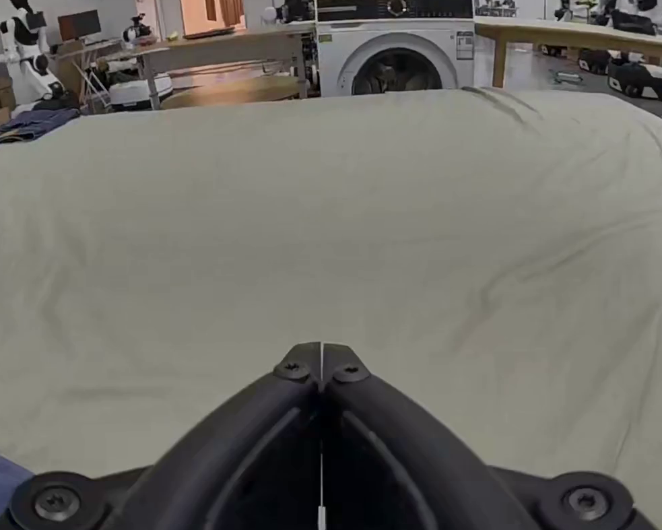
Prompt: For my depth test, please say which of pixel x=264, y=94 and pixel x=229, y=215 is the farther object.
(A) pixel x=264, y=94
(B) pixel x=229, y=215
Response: A

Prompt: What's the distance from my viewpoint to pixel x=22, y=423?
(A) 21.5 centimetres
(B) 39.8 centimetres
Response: A

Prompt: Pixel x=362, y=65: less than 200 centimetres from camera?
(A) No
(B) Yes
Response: B

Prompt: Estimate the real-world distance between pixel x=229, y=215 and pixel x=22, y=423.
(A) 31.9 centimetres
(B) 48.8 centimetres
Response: A

